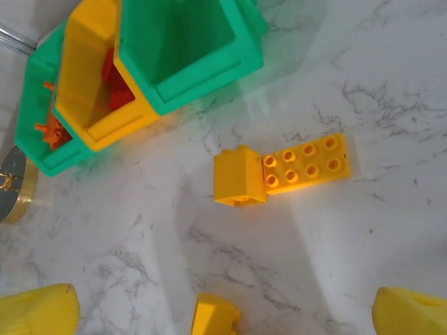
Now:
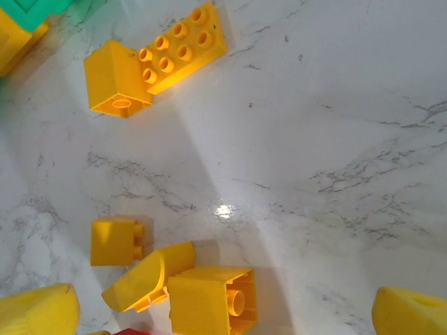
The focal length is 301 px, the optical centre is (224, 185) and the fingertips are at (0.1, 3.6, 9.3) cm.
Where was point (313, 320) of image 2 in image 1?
out of view
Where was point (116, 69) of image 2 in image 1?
[246, 173]
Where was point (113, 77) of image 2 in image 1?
[244, 180]
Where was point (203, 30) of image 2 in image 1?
[334, 157]
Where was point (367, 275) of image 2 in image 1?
out of view
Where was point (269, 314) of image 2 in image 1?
out of view
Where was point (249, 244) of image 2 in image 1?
out of view
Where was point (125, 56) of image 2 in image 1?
[252, 160]
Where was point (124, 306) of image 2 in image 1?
out of view
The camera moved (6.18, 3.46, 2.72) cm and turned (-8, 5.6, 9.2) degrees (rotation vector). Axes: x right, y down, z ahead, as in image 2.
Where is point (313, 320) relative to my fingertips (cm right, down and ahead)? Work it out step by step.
Same point in image 1: out of view, so can't triangulate
Estimated depth ≈ 15.6 cm
Right of the camera = (x − centre x) × depth / focal length = (313 − 224) × 15.6 / 301 = 4.6 cm
Down from the camera = (y − centre y) × depth / focal length = (320 − 185) × 15.6 / 301 = 7.0 cm
From the fingertips = (right, down, depth) − fingertips = (4.6, 7.0, 15.6) − (0.1, 3.6, 9.3) = (4.5, 3.4, 6.3) cm
Between the fingers? no
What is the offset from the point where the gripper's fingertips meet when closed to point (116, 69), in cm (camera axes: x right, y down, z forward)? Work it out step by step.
Same point in image 1: (246, 173)
Lens distortion: small
Corrected for the turn = (246, 173) rotated by (8, -5.6, -9.2) degrees = (211, 130)
Parallax in x = 211 − 116 = 95 px
Pixels from centre = 211 − 224 = -13 px
Depth = (focal length × move right − pixels from centre × move ahead) / parallax = (301 × 6.18 − (-13) × 2.72) / 95 = (1860.18 − (-35.36)) / 95 = 1895.54 / 95 = 20.0 cm
Right of the camera = (x − centre x) × depth / focal length = (116 − 224) × 20.0 / 301 = -7.2 cm
Down from the camera = (y − centre y) × depth / focal length = (69 − 185) × 20.0 / 301 = -7.7 cm
From the fingertips = (right, down, depth) − fingertips = (-7.2, -7.7, 20.0) − (0.1, 3.6, 9.3) = (-7.3, -11.3, 10.7) cm
Between the fingers? no
